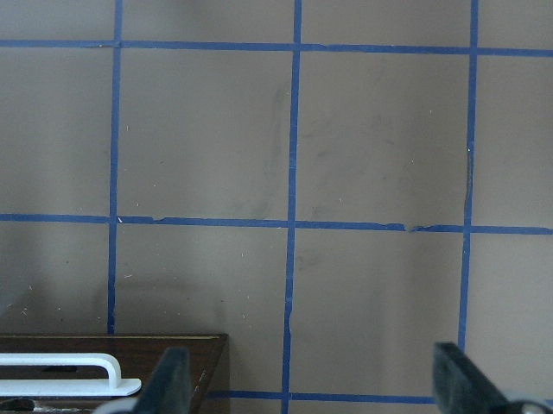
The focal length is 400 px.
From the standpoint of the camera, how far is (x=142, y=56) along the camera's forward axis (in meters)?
0.54

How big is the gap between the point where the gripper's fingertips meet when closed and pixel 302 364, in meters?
0.42

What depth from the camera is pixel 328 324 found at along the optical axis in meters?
0.55

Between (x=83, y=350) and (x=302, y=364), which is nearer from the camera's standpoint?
(x=83, y=350)

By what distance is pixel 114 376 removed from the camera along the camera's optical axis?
1.275ft

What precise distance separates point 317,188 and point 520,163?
10.86 inches

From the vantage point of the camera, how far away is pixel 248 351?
0.56 metres

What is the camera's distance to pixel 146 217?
55.0 centimetres

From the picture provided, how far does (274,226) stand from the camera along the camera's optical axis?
54.8 cm

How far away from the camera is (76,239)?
0.55 m

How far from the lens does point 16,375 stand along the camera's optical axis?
428 millimetres

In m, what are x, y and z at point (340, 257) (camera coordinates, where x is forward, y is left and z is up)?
(0.549, -0.087, -0.067)

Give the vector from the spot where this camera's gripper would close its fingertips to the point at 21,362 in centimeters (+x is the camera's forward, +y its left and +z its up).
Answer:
(22.7, 26.1, -9.2)

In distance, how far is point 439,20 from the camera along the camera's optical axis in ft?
1.75

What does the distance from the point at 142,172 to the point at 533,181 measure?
53.1 cm

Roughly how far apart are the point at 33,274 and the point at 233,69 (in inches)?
15.59

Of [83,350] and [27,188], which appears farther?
[27,188]

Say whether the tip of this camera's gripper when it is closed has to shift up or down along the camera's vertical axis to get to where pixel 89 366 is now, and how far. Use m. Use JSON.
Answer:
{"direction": "down", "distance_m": 0.118}

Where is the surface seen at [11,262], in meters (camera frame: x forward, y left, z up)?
(0.555, 0.369, -0.075)

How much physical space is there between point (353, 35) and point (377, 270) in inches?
12.54

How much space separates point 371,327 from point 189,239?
0.909ft

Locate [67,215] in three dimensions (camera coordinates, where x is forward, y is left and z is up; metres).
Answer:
(0.551, 0.288, -0.009)

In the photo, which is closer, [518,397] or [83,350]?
[83,350]

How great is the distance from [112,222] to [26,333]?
0.651 feet

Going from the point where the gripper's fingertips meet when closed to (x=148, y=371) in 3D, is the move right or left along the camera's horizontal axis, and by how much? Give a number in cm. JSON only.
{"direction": "left", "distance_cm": 15.4}
